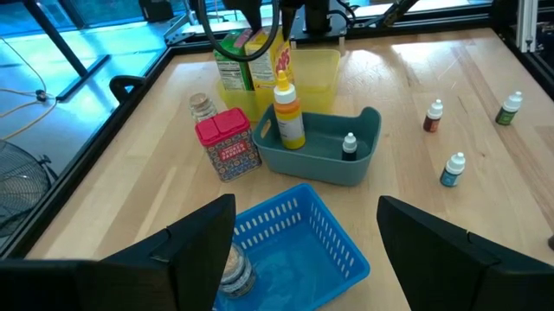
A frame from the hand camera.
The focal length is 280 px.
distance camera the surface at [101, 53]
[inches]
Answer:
115.3
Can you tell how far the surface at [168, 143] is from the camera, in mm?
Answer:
474
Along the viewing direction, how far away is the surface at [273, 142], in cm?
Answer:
41.1
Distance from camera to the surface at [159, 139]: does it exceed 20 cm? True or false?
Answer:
True.
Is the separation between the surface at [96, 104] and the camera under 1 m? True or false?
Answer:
False.
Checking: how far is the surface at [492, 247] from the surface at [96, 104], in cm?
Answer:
274.7
